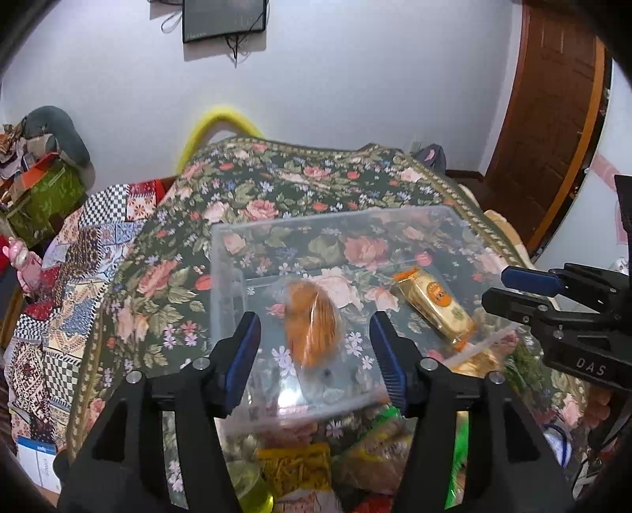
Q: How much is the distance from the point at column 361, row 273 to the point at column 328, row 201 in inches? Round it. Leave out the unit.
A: 6
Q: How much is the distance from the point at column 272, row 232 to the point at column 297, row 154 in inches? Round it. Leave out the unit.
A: 16
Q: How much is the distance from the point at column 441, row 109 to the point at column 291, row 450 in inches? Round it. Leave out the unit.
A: 75
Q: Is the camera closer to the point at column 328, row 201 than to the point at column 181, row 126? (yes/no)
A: yes
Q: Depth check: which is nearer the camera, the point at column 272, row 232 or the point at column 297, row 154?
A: point at column 272, row 232
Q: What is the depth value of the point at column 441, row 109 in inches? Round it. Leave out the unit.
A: 52
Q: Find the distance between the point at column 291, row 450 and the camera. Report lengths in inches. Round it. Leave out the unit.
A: 5
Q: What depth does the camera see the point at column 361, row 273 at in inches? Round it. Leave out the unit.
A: 11
